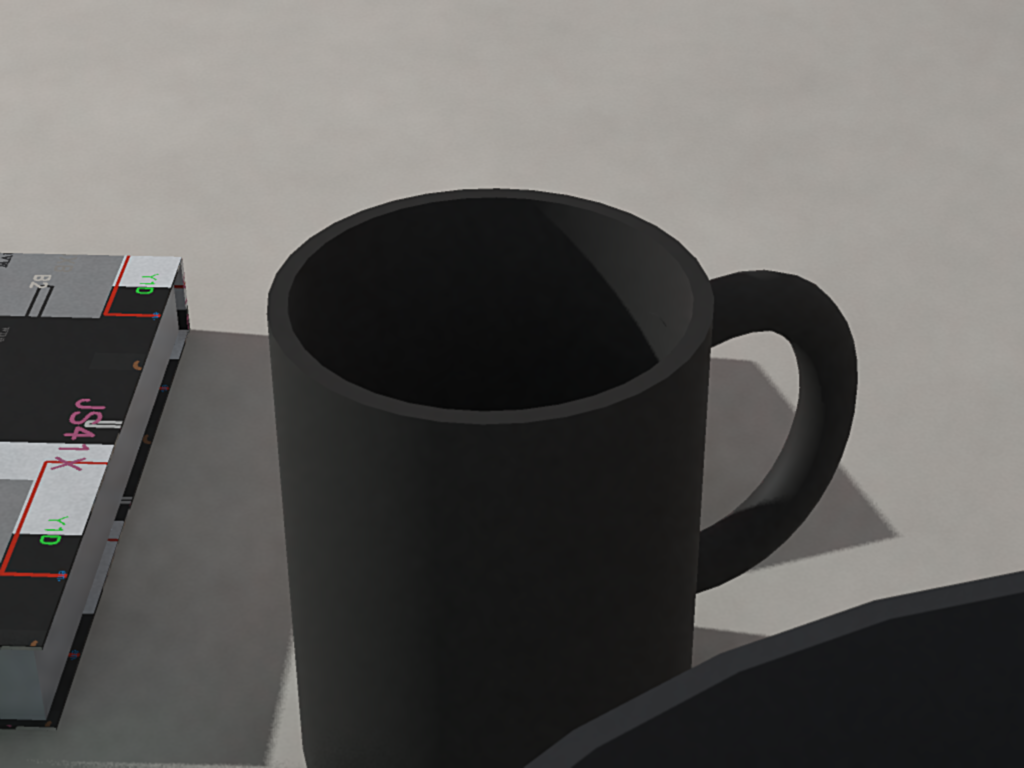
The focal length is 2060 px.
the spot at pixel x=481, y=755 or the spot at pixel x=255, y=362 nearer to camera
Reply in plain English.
That would be the spot at pixel x=481, y=755.
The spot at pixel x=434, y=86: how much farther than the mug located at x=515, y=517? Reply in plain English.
Estimated 27.2 cm.
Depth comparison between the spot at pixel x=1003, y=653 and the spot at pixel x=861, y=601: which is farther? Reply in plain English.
The spot at pixel x=861, y=601 sits farther back.
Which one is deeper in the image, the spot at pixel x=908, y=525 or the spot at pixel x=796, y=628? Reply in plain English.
Looks like the spot at pixel x=908, y=525.
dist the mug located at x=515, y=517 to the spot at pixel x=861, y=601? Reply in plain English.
11.5 cm or so.
